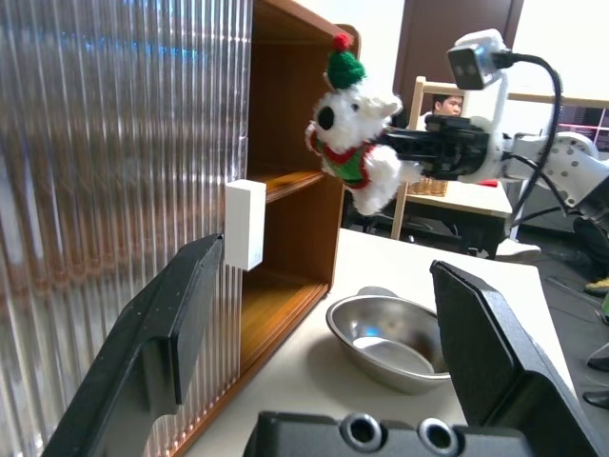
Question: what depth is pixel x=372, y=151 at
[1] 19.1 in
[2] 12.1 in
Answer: 2

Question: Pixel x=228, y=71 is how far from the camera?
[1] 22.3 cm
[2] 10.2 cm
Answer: 1

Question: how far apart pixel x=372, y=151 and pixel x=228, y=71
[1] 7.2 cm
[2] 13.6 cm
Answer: 2

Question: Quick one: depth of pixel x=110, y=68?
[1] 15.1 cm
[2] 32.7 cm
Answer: 1

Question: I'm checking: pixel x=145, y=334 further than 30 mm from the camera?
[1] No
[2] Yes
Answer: 2

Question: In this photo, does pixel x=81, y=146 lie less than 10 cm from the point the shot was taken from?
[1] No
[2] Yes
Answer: 1

